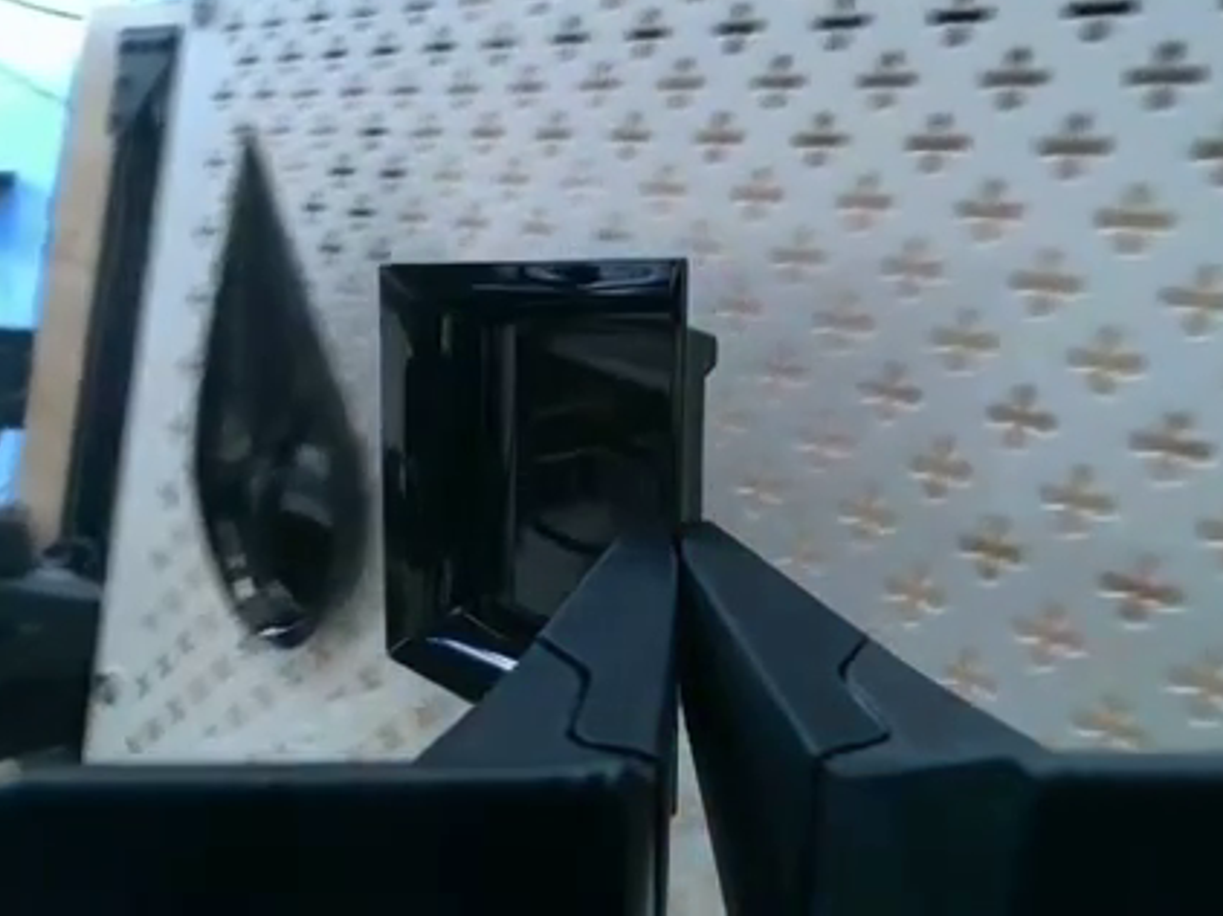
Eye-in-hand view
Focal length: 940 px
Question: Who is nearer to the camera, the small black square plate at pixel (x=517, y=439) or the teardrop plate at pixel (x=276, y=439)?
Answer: The small black square plate

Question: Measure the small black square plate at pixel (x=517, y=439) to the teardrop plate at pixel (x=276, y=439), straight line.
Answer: 65 millimetres

